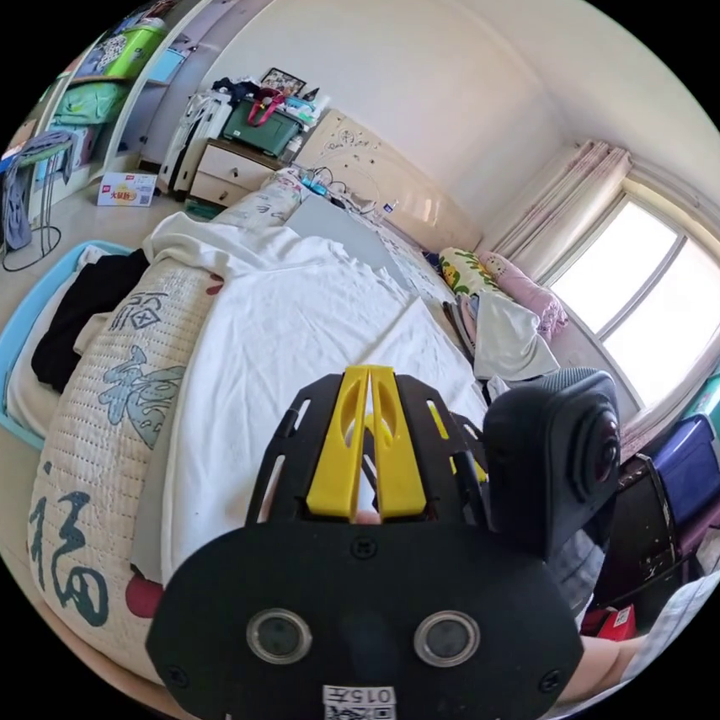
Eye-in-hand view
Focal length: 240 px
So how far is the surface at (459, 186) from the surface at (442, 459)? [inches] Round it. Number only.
94
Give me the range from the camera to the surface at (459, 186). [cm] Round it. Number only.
166
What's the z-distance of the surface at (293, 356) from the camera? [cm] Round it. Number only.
24
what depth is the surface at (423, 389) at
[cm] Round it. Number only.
10
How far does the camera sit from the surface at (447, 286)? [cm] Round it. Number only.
139
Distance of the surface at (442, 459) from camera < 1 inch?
no
